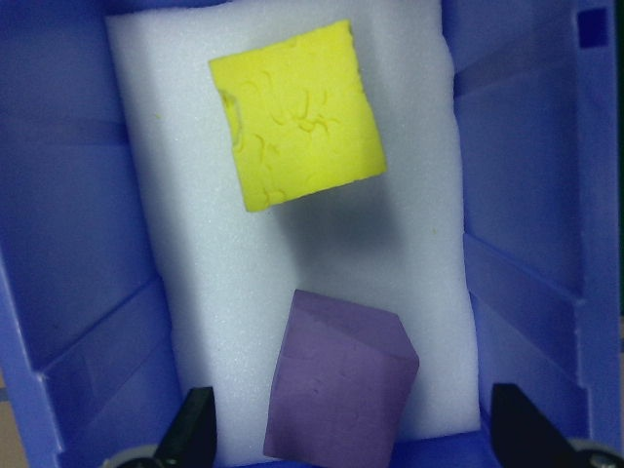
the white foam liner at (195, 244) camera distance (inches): 9.6
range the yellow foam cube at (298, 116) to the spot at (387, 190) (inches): 3.3
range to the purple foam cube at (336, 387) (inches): 7.8
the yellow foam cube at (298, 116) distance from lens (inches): 6.8
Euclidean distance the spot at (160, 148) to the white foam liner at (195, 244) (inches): 2.1
